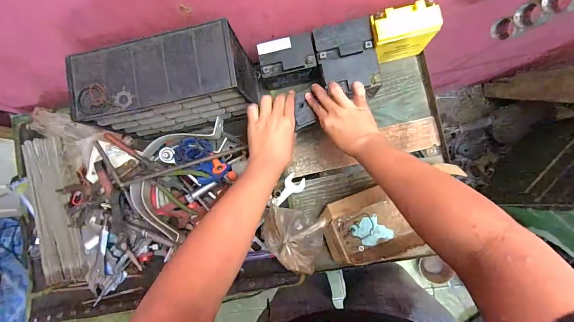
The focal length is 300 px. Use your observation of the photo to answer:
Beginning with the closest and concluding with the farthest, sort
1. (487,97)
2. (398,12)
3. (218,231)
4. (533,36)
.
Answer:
(218,231) → (398,12) → (533,36) → (487,97)

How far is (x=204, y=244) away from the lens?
1.235 ft

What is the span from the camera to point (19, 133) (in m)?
0.731

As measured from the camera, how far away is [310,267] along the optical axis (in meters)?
0.583

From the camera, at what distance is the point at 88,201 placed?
63.5cm

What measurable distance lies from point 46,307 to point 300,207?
0.642 m

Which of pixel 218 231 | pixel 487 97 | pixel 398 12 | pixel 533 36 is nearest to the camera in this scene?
pixel 218 231

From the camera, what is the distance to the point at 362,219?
25.31 inches

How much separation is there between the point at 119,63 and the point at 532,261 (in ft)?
2.029

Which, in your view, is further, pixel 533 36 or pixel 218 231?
pixel 533 36

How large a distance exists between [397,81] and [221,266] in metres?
0.538

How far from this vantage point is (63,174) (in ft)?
2.334

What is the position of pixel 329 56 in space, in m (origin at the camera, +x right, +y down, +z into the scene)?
(0.084, -0.207, 0.582)

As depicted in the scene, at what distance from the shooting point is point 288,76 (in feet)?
2.104

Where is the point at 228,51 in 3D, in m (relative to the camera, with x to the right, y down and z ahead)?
(-0.094, -0.177, 0.478)

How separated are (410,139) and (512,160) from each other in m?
0.905

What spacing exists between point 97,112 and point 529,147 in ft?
4.773

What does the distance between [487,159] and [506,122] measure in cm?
17.6

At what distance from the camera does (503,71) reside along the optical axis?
1.197 metres

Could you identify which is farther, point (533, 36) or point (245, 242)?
point (533, 36)

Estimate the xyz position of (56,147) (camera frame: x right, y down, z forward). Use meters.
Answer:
(-0.552, -0.032, 0.707)

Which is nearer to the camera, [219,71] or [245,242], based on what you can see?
[245,242]

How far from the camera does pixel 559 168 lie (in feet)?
2.955
